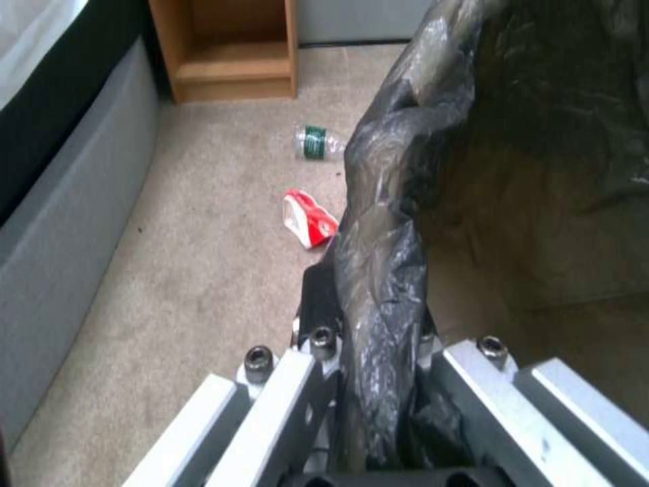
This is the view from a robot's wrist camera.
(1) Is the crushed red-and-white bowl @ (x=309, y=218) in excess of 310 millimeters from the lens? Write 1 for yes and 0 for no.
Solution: 1
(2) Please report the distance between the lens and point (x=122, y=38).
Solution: 820 millimeters
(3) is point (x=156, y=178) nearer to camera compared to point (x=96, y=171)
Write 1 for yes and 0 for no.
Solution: 0
